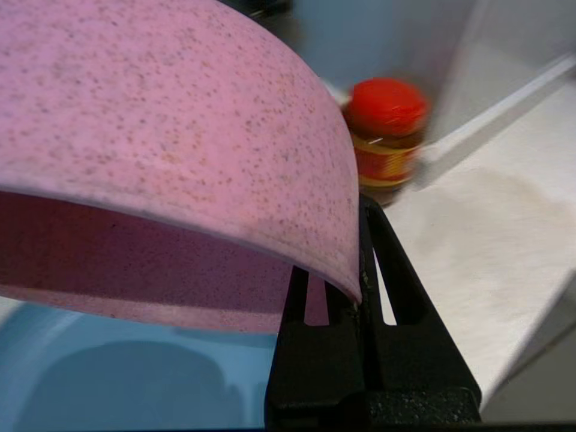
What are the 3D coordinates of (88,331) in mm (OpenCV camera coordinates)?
(-155, 90, 312)

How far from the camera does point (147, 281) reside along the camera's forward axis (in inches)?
7.87

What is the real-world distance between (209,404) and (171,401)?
0.03 meters

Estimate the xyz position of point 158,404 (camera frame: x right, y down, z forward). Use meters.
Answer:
(-0.089, 0.130, 0.272)

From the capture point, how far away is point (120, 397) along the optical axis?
0.28 metres

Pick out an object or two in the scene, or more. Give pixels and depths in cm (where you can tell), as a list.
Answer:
- red-lidded jar (386, 135)
- pink bowl (129, 138)
- blue plate (111, 371): 29.1 cm

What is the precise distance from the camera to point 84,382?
0.29 m

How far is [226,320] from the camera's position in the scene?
0.20 metres

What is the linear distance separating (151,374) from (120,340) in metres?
0.04

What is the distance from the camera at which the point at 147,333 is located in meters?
0.31

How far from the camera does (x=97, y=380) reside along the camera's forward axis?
28.7 centimetres

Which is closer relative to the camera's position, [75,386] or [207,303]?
[207,303]

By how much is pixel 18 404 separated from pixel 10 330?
56 mm

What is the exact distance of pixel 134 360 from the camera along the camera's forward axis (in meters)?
0.29

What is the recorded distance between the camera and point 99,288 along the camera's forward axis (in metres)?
0.19

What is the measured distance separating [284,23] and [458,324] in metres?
0.52

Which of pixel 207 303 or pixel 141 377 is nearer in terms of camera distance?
pixel 207 303
